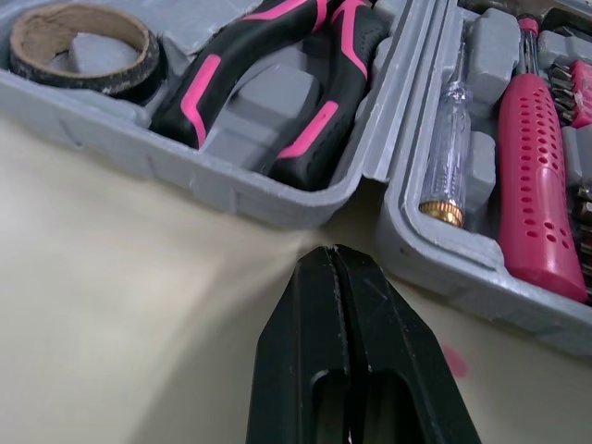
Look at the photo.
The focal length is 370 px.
Straight-line distance, the tape roll at pixel (103,85) to the tool case at pixel (232,190): two inches.
The straight-line distance between the pink-handled screwdriver at pixel (540,176) and the spot at (314,237) is three inches.
Weighing the tool case at pixel (232,190) against the pink-handled screwdriver at pixel (540,176) for camera distance, the nearer is the tool case.
From the viewpoint of this photo, the tape roll at pixel (103,85) is four inches away.
The camera's distance to the spot at (317,85) comes out to five inches.
